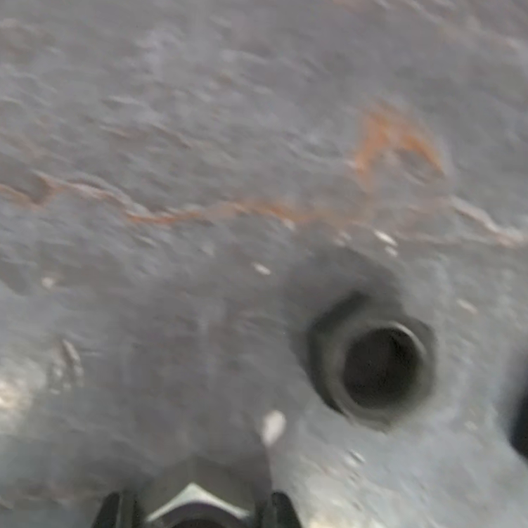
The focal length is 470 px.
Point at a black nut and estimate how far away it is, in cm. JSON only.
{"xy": [371, 349], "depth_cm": 9.1}
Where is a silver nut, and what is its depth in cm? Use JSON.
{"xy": [197, 507], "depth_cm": 9.0}
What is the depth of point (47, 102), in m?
0.090
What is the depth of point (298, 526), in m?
0.079
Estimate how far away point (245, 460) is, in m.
0.099
